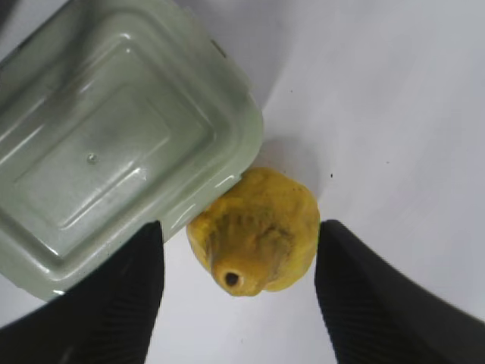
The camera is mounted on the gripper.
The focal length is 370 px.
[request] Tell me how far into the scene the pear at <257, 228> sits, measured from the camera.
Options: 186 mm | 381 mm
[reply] 186 mm
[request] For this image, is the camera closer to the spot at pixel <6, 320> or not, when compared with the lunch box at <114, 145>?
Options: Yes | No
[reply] No
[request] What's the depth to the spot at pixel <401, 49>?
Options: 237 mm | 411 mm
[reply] 237 mm
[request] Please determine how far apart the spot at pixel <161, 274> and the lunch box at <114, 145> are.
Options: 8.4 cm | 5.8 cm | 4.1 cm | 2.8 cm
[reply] 8.4 cm
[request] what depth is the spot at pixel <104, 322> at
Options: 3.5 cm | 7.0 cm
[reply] 7.0 cm
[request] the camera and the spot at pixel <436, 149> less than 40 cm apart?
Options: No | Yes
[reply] Yes
